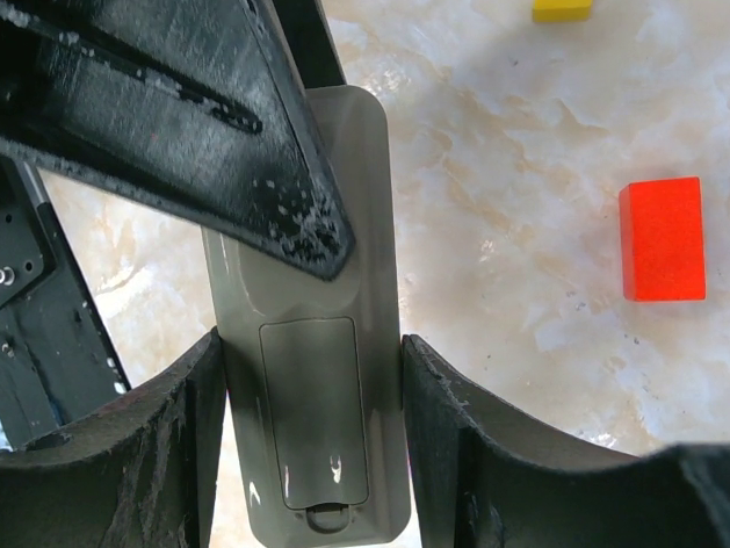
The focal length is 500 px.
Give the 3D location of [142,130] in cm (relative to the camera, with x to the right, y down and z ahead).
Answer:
(-4.5, -2.9, 9.9)

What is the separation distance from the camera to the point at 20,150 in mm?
89

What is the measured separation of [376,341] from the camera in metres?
0.13

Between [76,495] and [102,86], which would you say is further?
[102,86]

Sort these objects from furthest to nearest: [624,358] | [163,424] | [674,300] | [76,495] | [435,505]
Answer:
1. [624,358]
2. [674,300]
3. [435,505]
4. [163,424]
5. [76,495]

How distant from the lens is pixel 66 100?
3.80 inches

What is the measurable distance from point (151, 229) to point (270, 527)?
9.18 inches

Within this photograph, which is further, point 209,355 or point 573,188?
point 573,188

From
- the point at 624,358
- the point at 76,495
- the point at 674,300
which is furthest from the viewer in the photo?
the point at 624,358

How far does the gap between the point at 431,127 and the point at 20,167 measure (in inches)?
11.76

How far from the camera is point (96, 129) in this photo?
99 mm

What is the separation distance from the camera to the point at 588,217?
9.64 inches

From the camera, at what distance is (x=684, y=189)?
21.1cm

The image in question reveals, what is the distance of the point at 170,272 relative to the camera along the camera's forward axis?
0.31m

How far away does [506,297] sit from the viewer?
0.26m

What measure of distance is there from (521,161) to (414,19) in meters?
0.10

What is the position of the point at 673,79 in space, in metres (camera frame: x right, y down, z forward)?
(0.139, -0.088, 0.234)

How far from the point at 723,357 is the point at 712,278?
0.115 feet

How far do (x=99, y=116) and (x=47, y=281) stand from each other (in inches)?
11.89

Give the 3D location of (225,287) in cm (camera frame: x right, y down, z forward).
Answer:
(-3.5, 0.3, 12.3)

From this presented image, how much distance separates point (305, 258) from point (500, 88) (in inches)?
7.45

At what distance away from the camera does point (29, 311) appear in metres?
0.35
